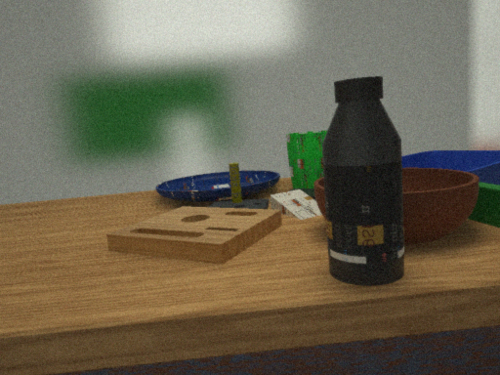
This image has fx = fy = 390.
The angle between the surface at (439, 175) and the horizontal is 87°.
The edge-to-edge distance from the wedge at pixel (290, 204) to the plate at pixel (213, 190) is 7.3 centimeters.
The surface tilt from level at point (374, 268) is 90°.
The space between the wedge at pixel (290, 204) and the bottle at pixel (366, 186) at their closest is 12.9 centimeters.
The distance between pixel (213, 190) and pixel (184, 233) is 17.7 centimeters.
